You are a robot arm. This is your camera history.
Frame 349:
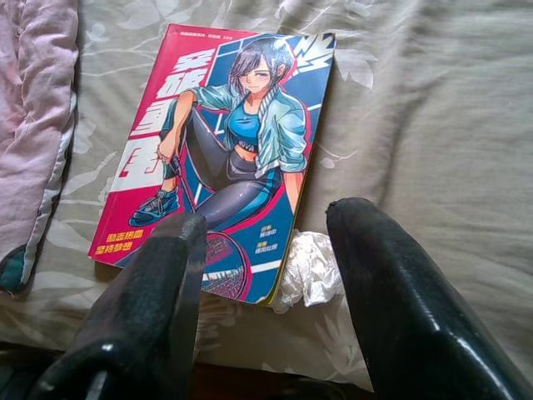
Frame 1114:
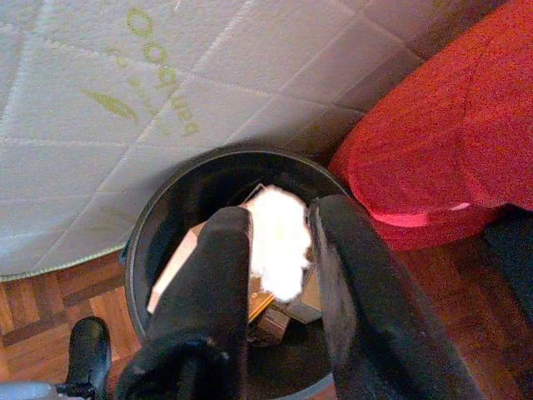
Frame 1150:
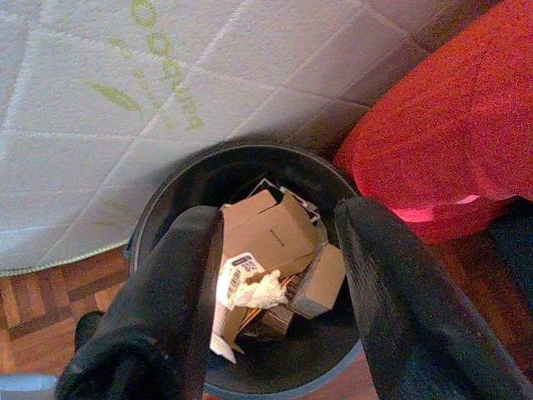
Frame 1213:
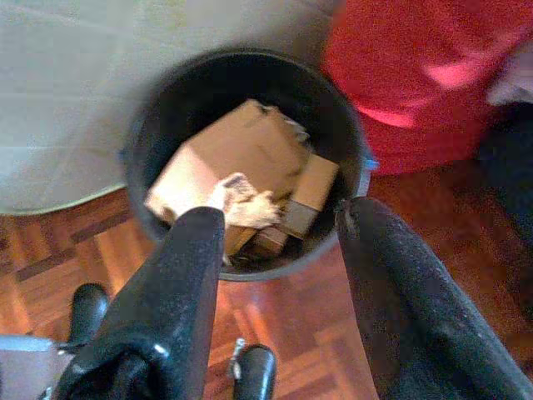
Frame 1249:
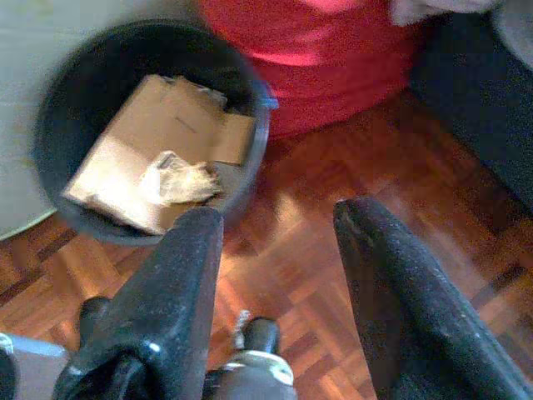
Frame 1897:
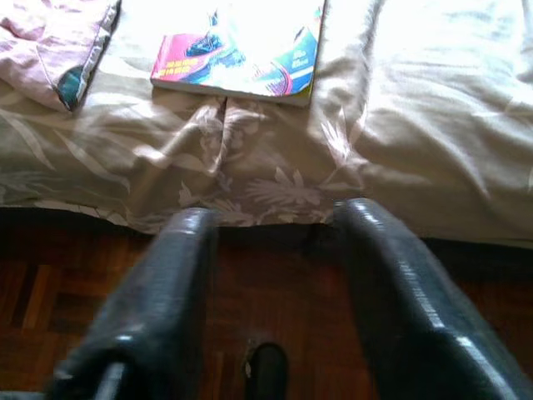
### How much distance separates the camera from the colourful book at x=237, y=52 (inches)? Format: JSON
{"answer_in": 10}

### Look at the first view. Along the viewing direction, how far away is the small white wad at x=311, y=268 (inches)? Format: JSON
{"answer_in": 7}

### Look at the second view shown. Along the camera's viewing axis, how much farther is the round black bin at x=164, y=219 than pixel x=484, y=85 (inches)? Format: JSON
{"answer_in": 8}

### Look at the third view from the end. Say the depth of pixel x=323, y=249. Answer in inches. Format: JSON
{"answer_in": 13}

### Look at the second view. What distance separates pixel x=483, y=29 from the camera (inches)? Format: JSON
{"answer_in": 9}

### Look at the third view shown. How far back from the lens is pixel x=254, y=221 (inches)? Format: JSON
{"answer_in": 17}

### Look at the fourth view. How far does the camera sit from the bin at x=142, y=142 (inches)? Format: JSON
{"answer_in": 15}

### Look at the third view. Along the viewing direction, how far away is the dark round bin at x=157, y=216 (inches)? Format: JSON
{"answer_in": 15}

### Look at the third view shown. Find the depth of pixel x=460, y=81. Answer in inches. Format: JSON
{"answer_in": 8}

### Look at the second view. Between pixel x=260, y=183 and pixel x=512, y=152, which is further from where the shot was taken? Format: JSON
{"answer": "pixel x=260, y=183"}

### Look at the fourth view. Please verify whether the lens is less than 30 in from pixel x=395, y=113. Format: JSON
{"answer": true}

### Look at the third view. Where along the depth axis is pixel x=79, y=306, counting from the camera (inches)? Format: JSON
{"answer_in": 24}

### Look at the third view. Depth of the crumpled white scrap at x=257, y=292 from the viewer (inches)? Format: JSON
{"answer_in": 18}

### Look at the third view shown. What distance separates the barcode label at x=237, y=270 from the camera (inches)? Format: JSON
{"answer_in": 18}

